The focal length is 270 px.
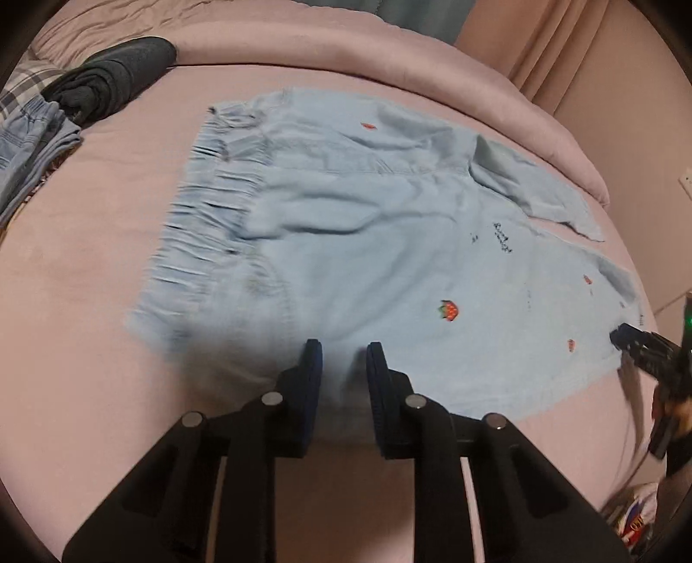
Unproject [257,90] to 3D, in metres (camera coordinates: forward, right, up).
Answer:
(0.242, -0.106, 0.226)

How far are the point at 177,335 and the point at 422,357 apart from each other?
0.11m

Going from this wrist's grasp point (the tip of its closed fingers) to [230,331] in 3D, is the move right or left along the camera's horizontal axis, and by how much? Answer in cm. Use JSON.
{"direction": "left", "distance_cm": 4.7}

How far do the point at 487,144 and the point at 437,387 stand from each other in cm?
24.1

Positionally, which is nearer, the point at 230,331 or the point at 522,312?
the point at 230,331

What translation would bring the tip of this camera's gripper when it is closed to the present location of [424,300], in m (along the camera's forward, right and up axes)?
(0.000, 0.039, 0.026)

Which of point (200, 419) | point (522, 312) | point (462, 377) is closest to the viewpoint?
point (200, 419)

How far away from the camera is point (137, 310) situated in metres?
0.09

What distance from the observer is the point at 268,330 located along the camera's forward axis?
10.4 cm

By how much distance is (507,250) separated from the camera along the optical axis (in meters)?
0.17

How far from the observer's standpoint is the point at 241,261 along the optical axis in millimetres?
113

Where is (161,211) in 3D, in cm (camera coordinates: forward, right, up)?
(12.2, -10.6, 4.0)

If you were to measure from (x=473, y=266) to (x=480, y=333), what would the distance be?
4.4 cm

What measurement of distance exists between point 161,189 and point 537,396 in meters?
0.26

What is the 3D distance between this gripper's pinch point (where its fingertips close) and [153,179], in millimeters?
164

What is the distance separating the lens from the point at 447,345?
0.12 meters

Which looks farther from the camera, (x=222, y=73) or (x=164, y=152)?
(x=222, y=73)

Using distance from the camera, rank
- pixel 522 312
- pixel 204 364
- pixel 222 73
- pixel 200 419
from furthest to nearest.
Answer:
pixel 222 73
pixel 522 312
pixel 204 364
pixel 200 419

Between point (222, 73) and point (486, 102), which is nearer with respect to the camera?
point (222, 73)

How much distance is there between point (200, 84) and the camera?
0.24 meters

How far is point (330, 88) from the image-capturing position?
11.33 inches

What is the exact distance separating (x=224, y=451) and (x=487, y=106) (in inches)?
24.02

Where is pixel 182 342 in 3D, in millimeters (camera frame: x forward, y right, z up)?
(91, -66, -24)

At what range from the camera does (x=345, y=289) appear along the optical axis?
122mm

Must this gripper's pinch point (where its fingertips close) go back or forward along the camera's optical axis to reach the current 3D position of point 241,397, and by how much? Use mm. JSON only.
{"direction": "back", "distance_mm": 39}

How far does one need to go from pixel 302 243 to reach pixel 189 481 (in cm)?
10.8

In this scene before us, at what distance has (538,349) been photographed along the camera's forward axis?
0.14 meters
